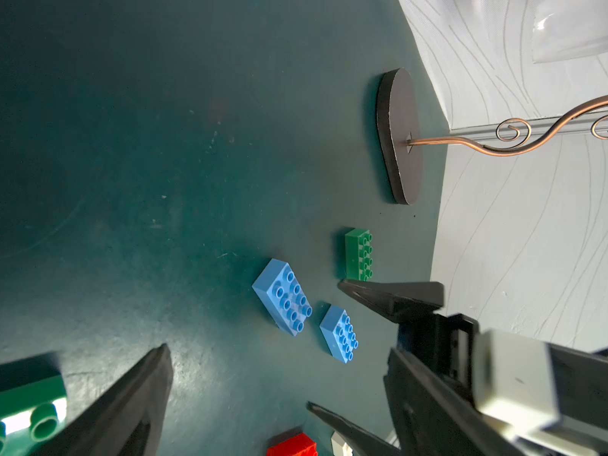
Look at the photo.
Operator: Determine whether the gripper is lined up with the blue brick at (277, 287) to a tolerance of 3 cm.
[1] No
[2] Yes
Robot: 1
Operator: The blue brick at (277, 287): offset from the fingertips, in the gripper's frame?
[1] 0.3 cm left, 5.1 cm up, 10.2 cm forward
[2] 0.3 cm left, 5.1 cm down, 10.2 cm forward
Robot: 2
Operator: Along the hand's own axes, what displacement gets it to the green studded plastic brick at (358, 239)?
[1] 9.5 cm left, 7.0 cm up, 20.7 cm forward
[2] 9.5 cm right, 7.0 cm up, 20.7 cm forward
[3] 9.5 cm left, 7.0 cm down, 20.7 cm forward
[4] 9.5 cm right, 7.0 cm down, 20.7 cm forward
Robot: 4
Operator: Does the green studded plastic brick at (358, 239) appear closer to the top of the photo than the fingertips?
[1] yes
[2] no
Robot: 1
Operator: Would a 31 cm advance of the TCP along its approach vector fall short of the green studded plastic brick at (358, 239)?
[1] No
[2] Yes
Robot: 1
